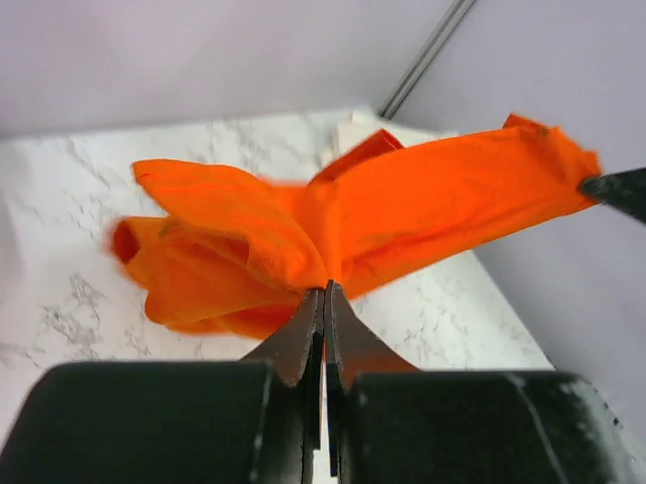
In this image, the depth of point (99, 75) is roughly 52.0 centimetres.
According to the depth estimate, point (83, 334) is 44.7 centimetres from the camera.
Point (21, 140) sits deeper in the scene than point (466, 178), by 20.1 centimetres.
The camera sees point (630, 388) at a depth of 71.0 centimetres.
